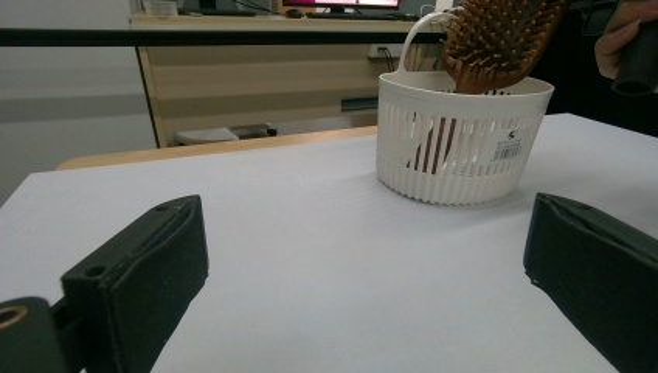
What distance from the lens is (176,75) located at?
4.087ft

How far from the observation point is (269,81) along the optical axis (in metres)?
1.397

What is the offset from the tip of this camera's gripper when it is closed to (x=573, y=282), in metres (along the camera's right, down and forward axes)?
(0.048, 0.015, -0.035)

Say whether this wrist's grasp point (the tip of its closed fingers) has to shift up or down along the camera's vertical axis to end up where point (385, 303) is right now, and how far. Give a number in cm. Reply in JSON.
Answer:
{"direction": "down", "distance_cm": 6.2}

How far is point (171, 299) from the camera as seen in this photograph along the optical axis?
72 millimetres

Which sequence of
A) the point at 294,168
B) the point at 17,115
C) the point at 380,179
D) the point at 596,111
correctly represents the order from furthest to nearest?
the point at 17,115
the point at 596,111
the point at 294,168
the point at 380,179

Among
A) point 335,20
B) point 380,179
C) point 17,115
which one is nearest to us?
point 380,179

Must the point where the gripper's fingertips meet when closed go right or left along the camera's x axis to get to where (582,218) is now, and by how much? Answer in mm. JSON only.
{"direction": "right", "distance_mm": 49}

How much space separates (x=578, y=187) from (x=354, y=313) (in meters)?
0.298

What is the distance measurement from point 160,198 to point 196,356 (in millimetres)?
179

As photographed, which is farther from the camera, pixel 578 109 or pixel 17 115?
pixel 17 115

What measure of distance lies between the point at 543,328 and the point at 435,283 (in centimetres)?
6.2

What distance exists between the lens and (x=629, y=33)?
0.772 feet

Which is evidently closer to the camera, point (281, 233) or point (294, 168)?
point (281, 233)

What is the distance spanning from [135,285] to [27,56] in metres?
1.400

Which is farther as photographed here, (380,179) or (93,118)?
(93,118)

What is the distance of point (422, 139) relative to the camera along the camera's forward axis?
283 millimetres

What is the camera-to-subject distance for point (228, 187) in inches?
12.89

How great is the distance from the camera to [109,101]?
3.866 feet

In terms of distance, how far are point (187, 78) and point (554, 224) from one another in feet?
4.547

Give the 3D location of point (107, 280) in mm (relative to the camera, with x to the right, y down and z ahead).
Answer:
(-36, 15, 55)

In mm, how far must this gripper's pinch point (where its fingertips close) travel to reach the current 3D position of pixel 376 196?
208

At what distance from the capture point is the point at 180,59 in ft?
4.024

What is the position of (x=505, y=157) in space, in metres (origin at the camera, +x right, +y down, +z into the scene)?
(0.149, -0.025, 0.286)

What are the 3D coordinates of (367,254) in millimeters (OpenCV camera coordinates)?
(27, 48, 243)

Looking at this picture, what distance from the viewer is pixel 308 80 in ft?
4.801

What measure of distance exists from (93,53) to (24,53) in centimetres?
18.1
